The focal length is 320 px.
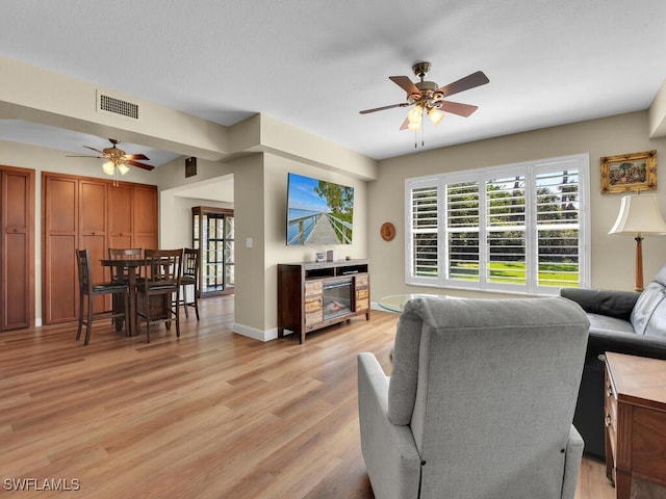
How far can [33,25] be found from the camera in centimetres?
212

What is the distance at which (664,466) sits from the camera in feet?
3.49

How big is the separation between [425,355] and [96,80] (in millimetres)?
3536

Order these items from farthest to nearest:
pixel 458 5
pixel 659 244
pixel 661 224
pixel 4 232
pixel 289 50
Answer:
pixel 4 232 → pixel 659 244 → pixel 661 224 → pixel 289 50 → pixel 458 5

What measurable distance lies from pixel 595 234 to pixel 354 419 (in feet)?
11.8

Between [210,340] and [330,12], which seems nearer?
[330,12]

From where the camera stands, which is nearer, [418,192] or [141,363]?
[141,363]

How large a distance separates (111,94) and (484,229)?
15.2ft

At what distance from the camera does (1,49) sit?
92.8 inches

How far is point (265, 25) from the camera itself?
2.14m

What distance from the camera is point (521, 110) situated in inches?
140

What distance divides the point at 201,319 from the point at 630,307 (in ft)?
17.0

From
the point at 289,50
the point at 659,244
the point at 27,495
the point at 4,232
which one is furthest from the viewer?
the point at 4,232

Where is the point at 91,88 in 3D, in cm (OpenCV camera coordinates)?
(-219, -145, 288)

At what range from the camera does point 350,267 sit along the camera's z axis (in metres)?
4.75

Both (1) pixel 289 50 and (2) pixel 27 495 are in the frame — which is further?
(1) pixel 289 50

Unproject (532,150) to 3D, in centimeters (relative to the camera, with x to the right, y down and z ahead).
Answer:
(260, -130, 415)

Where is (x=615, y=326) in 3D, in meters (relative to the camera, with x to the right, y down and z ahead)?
(2.15, 0.59, 2.42)

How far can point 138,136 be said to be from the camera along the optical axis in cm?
333

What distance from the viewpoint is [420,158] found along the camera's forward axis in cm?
512

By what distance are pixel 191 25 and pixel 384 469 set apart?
275 cm

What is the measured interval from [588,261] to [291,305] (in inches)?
141

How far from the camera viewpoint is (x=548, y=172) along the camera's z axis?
402cm
